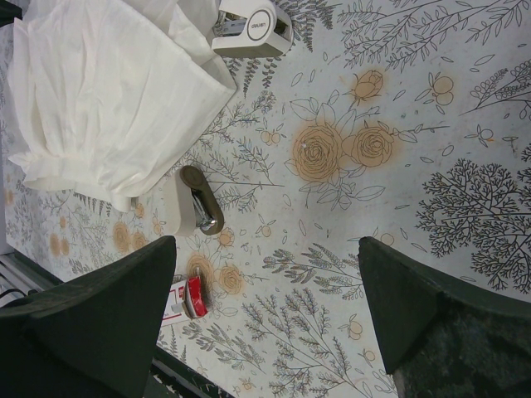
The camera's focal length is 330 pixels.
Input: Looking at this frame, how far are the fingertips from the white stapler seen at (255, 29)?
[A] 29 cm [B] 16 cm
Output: [B]
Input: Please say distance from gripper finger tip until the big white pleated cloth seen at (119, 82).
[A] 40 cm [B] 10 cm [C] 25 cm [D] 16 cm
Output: [C]
